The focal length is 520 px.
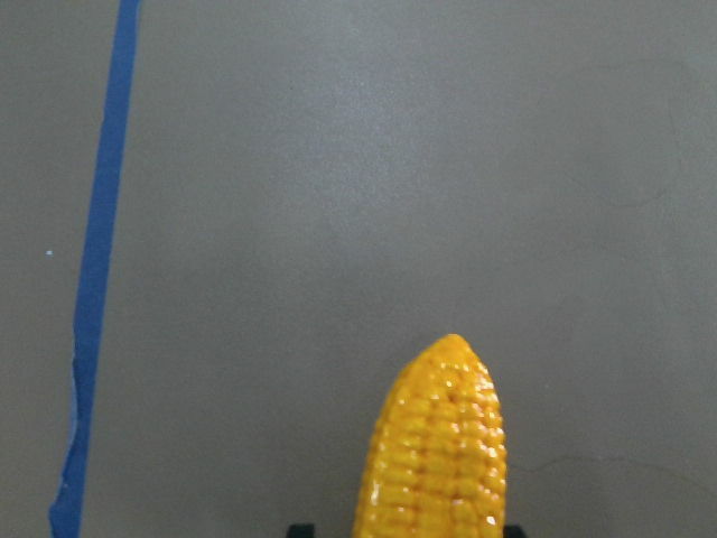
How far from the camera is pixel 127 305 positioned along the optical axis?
18.5cm

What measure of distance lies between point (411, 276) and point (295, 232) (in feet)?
0.154

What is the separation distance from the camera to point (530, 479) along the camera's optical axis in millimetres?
173

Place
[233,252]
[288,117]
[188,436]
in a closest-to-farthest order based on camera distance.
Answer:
1. [188,436]
2. [233,252]
3. [288,117]

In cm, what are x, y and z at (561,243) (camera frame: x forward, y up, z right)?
(20.2, 0.9, 7.9)

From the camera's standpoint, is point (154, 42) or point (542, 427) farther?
point (154, 42)

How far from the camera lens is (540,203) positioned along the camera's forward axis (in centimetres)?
20.7

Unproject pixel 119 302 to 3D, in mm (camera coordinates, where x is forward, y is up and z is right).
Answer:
(185, -12, -86)

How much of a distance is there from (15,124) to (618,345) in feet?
0.815

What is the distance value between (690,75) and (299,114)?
7.06 inches

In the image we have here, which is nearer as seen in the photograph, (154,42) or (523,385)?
(523,385)

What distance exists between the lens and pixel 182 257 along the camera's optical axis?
19.1cm

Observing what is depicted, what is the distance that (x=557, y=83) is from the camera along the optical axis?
0.229 m

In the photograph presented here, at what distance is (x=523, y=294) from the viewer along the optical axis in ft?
0.635

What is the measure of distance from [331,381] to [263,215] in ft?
0.223

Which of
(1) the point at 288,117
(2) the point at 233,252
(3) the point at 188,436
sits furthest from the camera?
(1) the point at 288,117

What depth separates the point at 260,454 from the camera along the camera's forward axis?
0.171 m

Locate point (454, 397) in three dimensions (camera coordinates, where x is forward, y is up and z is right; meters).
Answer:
(0.152, -0.038, 0.028)

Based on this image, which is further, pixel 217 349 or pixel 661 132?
pixel 661 132

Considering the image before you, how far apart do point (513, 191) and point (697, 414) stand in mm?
104

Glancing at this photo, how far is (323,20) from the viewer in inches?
9.18

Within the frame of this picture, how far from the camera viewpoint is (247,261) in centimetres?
19.2

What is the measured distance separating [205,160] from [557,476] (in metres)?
0.173
